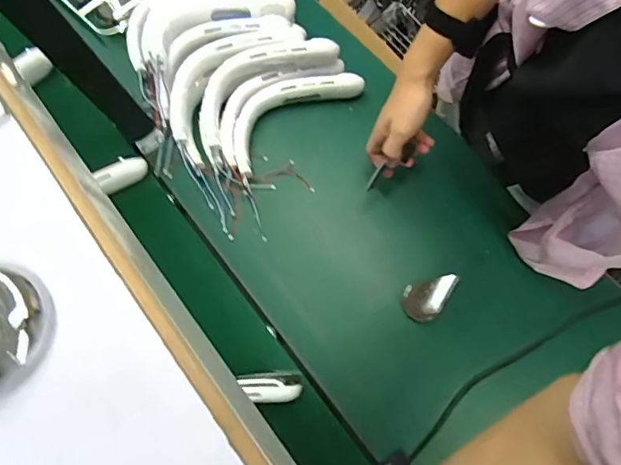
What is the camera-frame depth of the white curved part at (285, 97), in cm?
70.9
